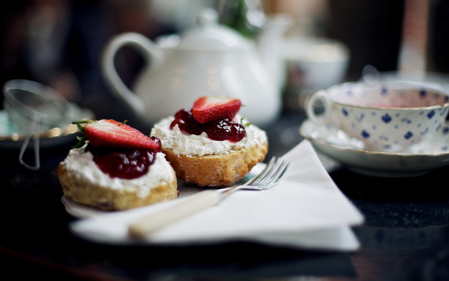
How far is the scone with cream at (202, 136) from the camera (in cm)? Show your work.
Edges: (178, 178), (256, 126)
Real size ≈ 5.3 cm
Size in pixels = √((256 - 178)² + (178 - 126)²) = 94 px
Focal length ≈ 640 px
Depth = focal length · real size / size in pixels = 640 · 5.3 / 94 = 36.1 cm
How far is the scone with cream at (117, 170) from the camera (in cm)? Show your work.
Edges: (57, 173), (175, 173)
Real size ≈ 6.1 cm
Size in pixels = 175 - 57 = 118 px
Depth = focal length · real size / size in pixels = 640 · 6.1 / 118 = 33.1 cm
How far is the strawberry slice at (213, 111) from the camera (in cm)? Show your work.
Edges: (190, 109), (239, 109)
Real size ≈ 2.8 cm
Size in pixels = 239 - 190 = 49 px
Depth = focal length · real size / size in pixels = 640 · 2.8 / 49 = 36.6 cm
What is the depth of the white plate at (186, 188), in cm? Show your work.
Edges: (63, 205), (261, 170)
Real size ≈ 10.6 cm
Size in pixels = √((261 - 63)² + (205 - 170)²) = 201 px
Depth = focal length · real size / size in pixels = 640 · 10.6 / 201 = 33.8 cm
